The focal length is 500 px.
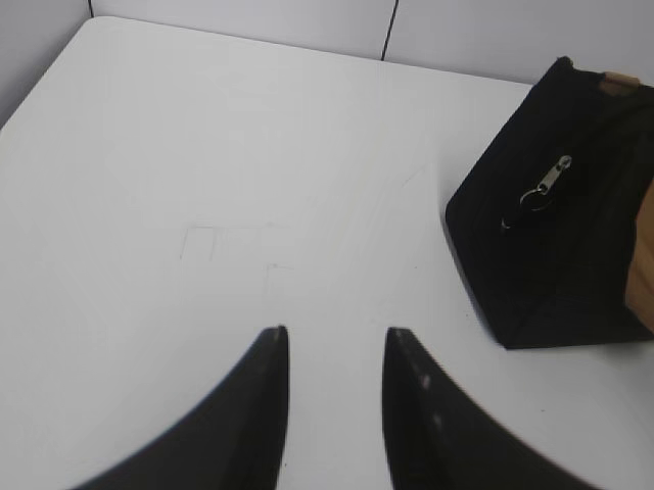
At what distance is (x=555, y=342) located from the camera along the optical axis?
35.2 centimetres

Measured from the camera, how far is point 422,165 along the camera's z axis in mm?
466

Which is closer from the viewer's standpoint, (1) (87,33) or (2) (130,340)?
(2) (130,340)

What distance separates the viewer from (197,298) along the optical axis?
332mm

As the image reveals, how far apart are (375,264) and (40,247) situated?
0.232 metres

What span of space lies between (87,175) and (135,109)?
0.318ft

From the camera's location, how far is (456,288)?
373 millimetres

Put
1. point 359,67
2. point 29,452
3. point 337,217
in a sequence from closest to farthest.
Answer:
point 29,452 → point 337,217 → point 359,67

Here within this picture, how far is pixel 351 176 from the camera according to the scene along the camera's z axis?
0.443m

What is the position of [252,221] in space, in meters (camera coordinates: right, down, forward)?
(-0.060, -0.008, 0.388)

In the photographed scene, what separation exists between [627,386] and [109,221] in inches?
14.89

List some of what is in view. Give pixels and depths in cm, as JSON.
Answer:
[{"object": "black bag", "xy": [573, 255], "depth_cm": 31.0}, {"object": "zipper", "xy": [546, 186], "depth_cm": 32.4}]

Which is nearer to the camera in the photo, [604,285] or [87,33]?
[604,285]

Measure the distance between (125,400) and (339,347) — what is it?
12.9 cm

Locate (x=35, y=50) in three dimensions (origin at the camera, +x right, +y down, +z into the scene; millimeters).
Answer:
(-279, -171, 478)

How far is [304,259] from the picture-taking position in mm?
369

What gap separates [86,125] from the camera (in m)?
0.440

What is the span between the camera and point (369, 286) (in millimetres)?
361
